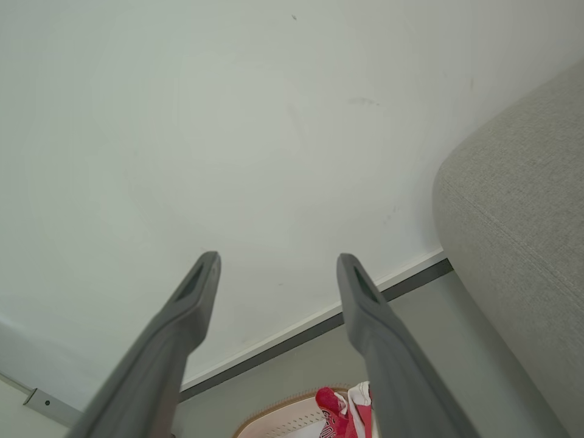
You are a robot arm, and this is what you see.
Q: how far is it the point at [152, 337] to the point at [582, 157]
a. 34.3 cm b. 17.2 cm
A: a
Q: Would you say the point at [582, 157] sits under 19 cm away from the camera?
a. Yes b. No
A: b
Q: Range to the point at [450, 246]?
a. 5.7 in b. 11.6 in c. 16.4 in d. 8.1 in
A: c
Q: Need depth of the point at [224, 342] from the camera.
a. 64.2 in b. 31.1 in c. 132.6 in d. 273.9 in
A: b
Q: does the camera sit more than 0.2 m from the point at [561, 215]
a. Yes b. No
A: a
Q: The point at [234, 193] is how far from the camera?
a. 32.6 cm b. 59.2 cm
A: b
